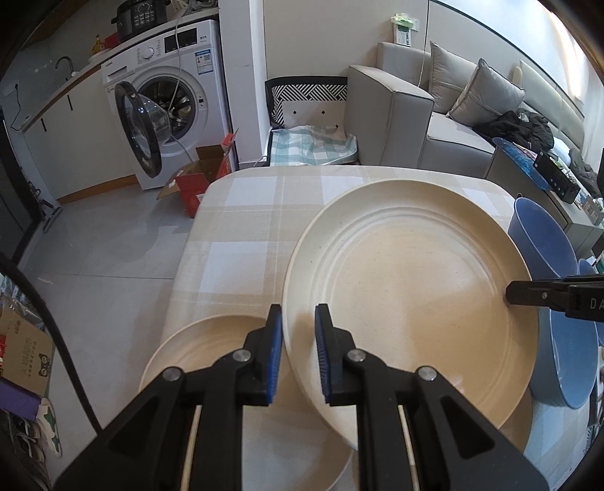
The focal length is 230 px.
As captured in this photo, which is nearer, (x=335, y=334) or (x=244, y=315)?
(x=335, y=334)

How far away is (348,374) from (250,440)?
0.162 m

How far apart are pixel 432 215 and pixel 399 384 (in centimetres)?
16.0

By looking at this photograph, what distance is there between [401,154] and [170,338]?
986 millimetres

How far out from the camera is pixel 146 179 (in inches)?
42.20

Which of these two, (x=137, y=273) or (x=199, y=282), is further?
(x=137, y=273)

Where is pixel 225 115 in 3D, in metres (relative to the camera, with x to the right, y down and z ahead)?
(-0.343, -0.622, 0.897)

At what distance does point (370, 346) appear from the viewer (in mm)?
135

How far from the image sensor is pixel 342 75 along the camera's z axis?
1164mm

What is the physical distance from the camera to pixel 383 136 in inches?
32.12

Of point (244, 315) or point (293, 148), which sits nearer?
point (244, 315)

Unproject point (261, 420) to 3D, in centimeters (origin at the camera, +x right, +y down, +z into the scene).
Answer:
(-3.4, 15.2, 16.5)

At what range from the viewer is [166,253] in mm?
858

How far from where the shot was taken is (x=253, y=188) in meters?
0.370

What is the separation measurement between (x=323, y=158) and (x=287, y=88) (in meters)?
0.569

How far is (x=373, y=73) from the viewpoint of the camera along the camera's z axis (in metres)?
0.850

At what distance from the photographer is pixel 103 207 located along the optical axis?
1.094 metres

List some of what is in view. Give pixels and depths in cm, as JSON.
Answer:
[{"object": "large cream plate", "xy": [412, 302], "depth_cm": 14.8}, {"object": "red cardboard box", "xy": [196, 181], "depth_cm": 81.6}, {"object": "washing machine", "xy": [170, 102], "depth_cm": 77.0}, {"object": "grey sofa", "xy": [427, 113], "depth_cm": 67.9}]
